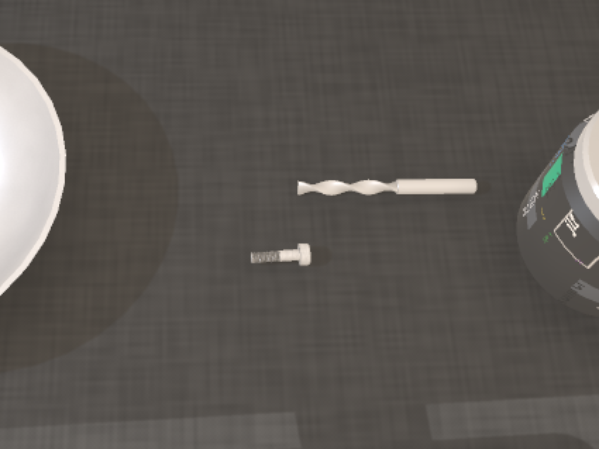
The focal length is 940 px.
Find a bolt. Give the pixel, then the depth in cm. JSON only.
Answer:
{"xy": [285, 255], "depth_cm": 49.2}

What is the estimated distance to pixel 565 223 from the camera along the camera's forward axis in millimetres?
454

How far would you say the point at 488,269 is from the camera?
1.674ft

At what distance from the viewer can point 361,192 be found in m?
0.515

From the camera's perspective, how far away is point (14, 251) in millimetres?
462
